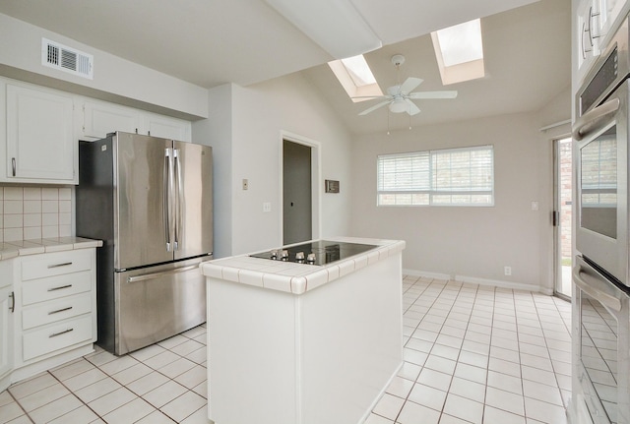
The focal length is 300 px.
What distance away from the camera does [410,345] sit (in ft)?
8.49

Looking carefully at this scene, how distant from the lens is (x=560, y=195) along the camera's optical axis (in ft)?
12.3

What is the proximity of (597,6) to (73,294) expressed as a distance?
357cm

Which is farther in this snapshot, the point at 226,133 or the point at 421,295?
the point at 421,295

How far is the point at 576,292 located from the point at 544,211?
3017 mm

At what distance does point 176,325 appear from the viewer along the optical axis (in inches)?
110

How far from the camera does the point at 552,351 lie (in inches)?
96.8

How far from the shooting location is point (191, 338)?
2768 millimetres

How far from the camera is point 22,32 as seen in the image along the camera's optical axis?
2102mm

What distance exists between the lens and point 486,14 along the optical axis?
2080 mm

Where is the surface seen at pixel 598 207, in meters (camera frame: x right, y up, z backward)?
(1.09, 0.02, -1.14)

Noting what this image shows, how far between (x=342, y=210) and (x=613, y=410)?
4343 mm

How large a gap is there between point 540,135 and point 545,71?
2.95 ft

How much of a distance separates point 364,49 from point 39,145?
2737 millimetres

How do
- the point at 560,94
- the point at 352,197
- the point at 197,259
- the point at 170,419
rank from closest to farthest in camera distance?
the point at 170,419 < the point at 197,259 < the point at 560,94 < the point at 352,197

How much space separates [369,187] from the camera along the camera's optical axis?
540 cm

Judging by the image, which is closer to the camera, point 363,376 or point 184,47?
point 363,376

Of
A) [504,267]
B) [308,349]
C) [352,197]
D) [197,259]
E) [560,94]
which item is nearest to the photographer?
[308,349]

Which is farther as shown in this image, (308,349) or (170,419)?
(170,419)

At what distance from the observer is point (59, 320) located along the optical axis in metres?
2.27

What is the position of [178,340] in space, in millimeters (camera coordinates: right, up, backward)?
(-1249, -1181, -2723)

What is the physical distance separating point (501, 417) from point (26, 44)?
395cm

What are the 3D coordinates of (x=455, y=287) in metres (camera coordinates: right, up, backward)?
(2.03, -1.10, -4.30)
